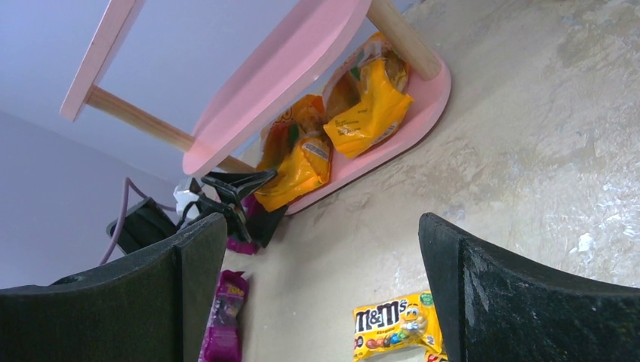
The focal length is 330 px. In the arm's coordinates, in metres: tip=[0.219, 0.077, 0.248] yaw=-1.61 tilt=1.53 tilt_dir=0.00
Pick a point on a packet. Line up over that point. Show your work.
Packet: pixel (367, 102)
Where the gripper would land: (515, 314)
Gap right in the picture ~ -0.065 m
Gap up in the picture ~ 0.254 m
Picture right, in the arm's axes = (cos(yaw), sin(yaw)) = (cos(-1.61), sin(-1.61)) = (-0.039, -0.999)
Picture up, in the arm's axes = (-sin(yaw), cos(yaw)) = (0.999, -0.039)
Move = gap right * picture right + gap up * picture up = -0.065 * (-0.039, -0.999) + 0.254 * (0.999, -0.039) = (0.256, 0.055) m
Target = tip + move = (0.219, 0.077) + (0.256, 0.055) = (0.475, 0.132) m
Distance to move = sqrt(0.256**2 + 0.055**2) = 0.262 m
Lined up before moving (within 0.02 m)? 0.262 >= 0.02, so no
